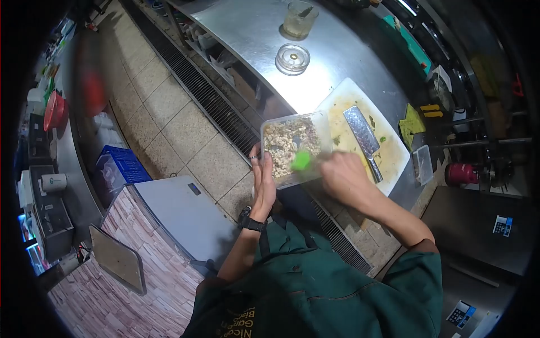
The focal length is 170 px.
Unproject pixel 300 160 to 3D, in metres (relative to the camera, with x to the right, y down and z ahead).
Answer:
(0.053, -0.020, 0.439)

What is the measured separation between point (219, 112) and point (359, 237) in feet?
5.570

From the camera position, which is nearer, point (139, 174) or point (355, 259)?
point (139, 174)

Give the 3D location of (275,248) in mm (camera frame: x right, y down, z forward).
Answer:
(-11, 213, 429)

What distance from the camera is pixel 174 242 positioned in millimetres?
518

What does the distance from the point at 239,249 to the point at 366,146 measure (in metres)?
0.521

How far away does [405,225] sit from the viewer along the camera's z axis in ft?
0.805

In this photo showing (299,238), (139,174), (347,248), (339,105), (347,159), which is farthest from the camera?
(347,248)

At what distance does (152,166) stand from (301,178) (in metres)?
1.352

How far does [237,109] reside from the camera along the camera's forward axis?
128.0 centimetres

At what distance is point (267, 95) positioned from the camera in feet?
2.838

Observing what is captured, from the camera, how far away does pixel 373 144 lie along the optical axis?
56.5 centimetres

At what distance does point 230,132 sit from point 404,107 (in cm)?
121.7

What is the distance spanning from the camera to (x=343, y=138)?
55.5 centimetres

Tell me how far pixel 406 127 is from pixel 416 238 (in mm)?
536

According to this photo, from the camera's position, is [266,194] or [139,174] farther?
[139,174]

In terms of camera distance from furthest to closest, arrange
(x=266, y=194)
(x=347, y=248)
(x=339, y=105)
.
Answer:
(x=347, y=248), (x=339, y=105), (x=266, y=194)

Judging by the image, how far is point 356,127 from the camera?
0.557 metres

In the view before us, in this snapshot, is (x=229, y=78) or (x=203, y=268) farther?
(x=229, y=78)

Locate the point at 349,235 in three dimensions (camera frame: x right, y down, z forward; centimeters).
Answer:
(65.2, 62.0, 143.1)

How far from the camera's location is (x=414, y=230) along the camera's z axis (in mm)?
242

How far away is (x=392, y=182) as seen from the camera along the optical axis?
1.966 feet

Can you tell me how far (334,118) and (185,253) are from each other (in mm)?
726
